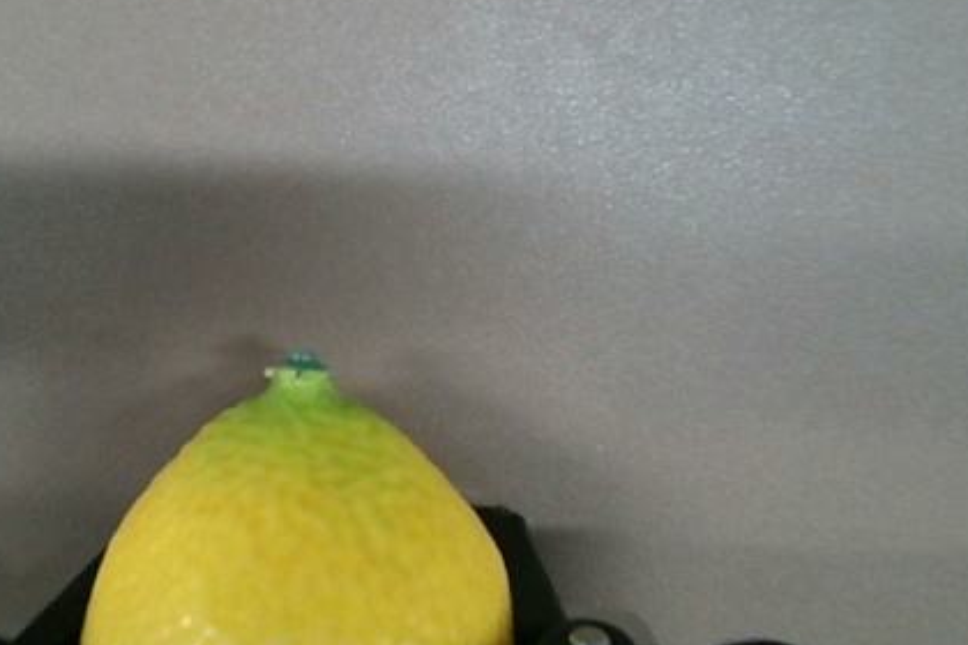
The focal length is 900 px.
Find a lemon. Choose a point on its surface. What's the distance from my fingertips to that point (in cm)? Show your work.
Where the fingertips would meet: pixel (322, 551), depth ≈ 16.4 cm
Lemon: pixel (296, 616), depth ≈ 10.0 cm
Ahead = object depth - fingertip depth = 10.0 - 16.4 = -6.4 cm
Right of the fingertips ≈ 0.1 cm
Down from the fingertips ≈ -1.6 cm
Distance = sqrt(ahead^2 + right^2 + down^2) = sqrt((-6.4)^2 + 0.1^2 + (-1.6)^2) = 6.6 cm
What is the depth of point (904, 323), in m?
0.15
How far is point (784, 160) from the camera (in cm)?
14.6
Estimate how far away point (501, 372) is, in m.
0.15
